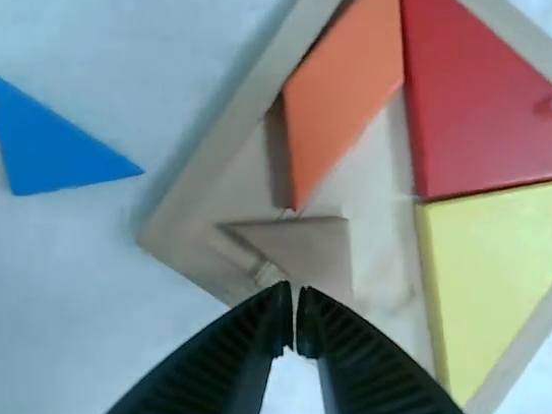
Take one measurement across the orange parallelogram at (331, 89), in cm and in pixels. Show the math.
Actual size ≈ 2.4 cm
Edge pixels: (299, 66), (371, 119)
Size in the image = √((371 - 299)² + (119 - 66)²) = 89 px
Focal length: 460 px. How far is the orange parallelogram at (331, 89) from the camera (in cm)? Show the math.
Depth = focal length × actual size / size in the image = 460 × 2.4 / 89 = 12.4 cm
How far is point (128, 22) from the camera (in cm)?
12.4
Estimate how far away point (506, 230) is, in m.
0.137
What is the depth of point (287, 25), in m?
0.123
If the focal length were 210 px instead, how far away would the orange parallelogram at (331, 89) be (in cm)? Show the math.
Depth = focal length × actual size / size in the image = 210 × 2.4 / 89 = 5.7 cm
